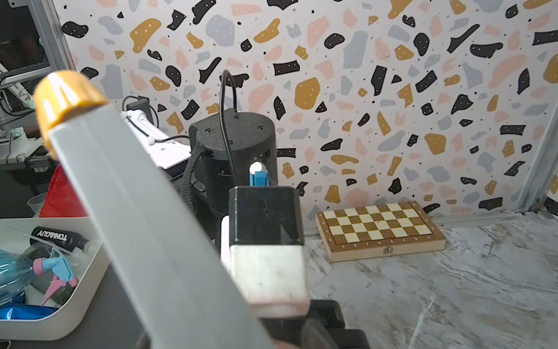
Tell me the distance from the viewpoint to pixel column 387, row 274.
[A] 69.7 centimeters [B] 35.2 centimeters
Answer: A
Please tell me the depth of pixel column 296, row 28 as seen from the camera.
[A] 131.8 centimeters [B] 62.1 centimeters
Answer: B
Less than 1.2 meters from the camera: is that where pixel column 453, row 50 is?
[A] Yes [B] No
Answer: A
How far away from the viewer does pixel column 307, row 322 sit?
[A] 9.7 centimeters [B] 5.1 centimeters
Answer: A
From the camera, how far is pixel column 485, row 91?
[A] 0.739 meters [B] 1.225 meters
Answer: A
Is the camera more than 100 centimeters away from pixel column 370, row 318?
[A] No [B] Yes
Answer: A
